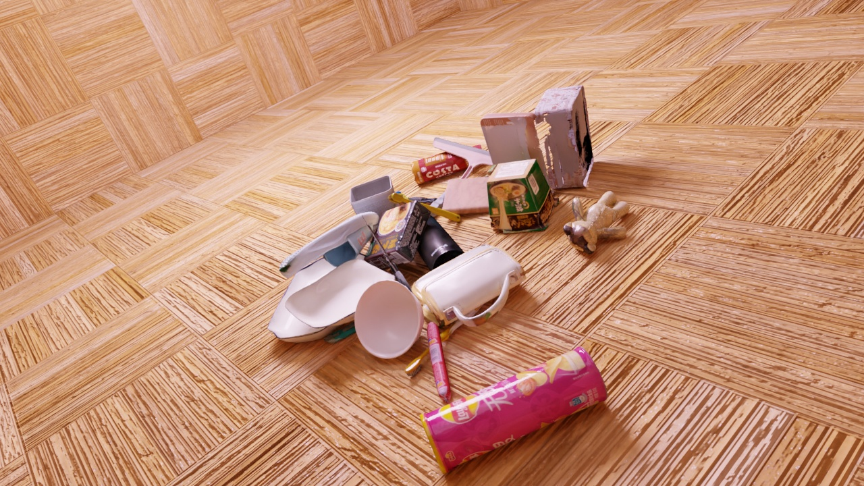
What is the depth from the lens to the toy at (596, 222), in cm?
105.1
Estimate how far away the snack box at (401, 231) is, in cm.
115.5
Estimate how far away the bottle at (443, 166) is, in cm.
149.0
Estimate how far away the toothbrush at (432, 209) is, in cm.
120.4
